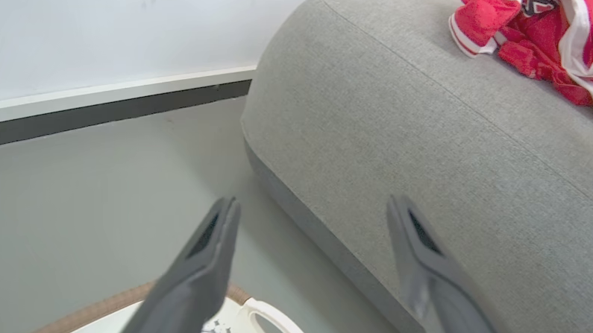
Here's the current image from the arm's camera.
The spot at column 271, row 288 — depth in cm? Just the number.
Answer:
49.0
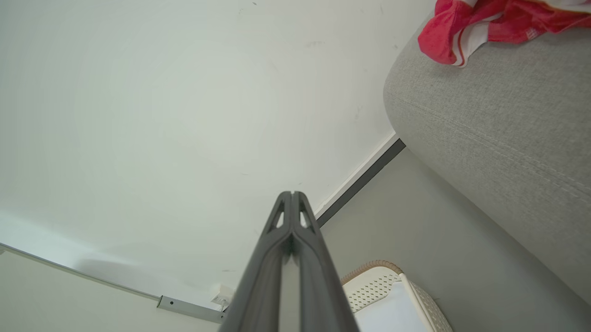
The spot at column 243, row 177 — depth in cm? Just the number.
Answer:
74.4
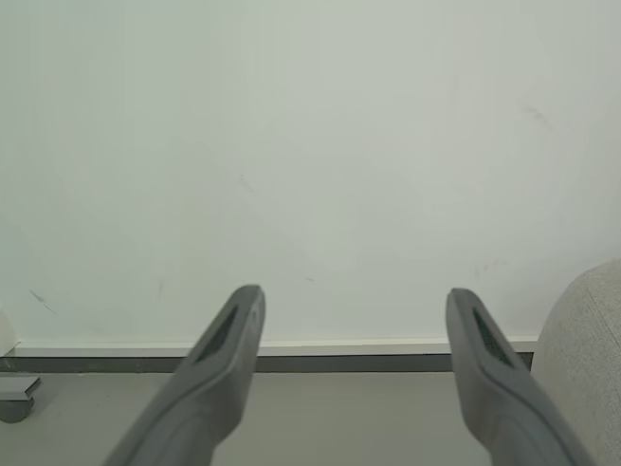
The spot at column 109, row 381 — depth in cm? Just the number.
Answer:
93.8
